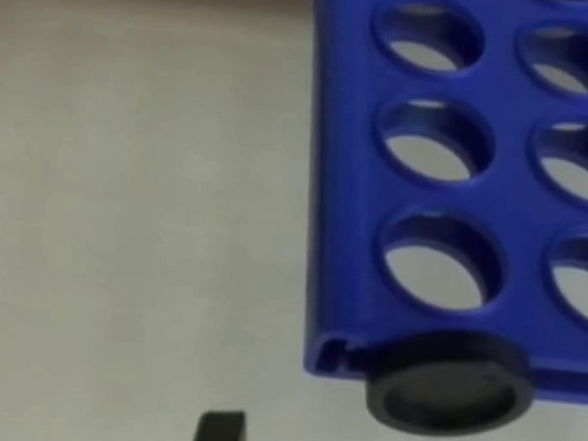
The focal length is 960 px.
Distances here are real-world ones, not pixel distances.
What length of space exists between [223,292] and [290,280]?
0.025 m

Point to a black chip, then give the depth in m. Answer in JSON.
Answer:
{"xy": [449, 394], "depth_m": 0.165}

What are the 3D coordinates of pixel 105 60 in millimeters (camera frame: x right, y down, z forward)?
(-77, -65, 409)

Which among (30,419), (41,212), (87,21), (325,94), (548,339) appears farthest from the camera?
(87,21)

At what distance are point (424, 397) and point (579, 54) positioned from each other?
0.331 ft

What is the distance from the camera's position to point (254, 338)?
0.347 m

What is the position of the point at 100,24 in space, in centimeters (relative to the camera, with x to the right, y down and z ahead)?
(-8.1, -8.2, 42.0)

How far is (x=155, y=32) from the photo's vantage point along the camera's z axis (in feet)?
1.378

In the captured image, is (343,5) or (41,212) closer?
(343,5)

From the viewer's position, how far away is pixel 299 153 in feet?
1.286

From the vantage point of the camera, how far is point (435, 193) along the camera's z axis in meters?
0.185

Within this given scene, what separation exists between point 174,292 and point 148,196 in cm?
4.3

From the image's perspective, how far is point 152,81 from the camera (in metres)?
0.406

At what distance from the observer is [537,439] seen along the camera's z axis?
1.094 ft

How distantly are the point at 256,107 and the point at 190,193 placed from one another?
1.96 inches

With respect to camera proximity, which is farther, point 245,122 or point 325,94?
point 245,122

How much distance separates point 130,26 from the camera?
421mm

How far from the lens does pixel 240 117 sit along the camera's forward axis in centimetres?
40.0
